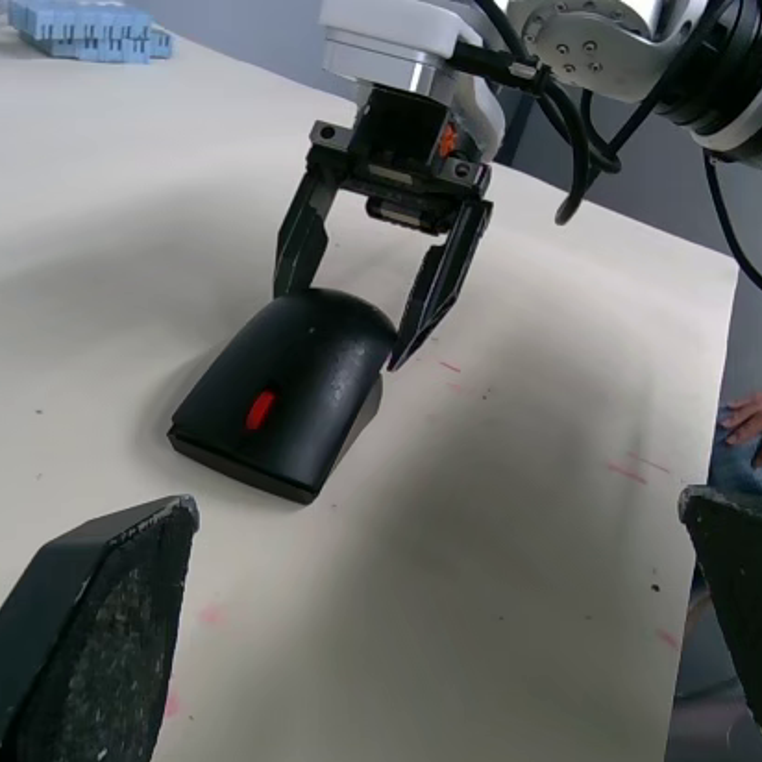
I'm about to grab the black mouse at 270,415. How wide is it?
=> 2.3 inches
